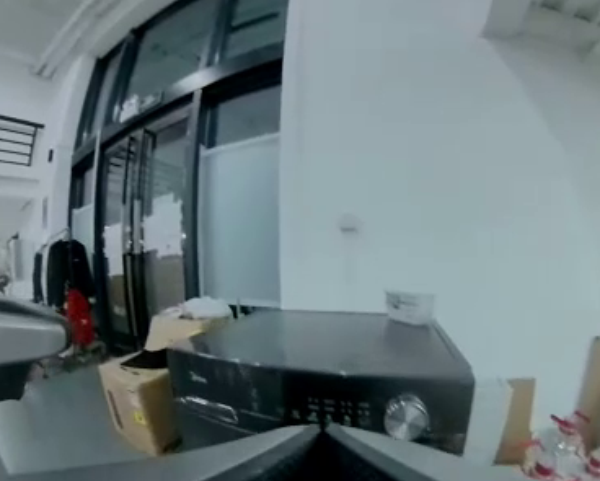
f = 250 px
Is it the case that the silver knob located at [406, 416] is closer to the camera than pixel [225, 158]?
yep
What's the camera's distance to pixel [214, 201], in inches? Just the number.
81.9
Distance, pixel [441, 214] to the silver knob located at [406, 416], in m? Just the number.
1.071
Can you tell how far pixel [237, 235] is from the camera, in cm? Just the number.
195.3
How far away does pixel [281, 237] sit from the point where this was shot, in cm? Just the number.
139.0
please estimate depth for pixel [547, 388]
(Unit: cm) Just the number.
72.1
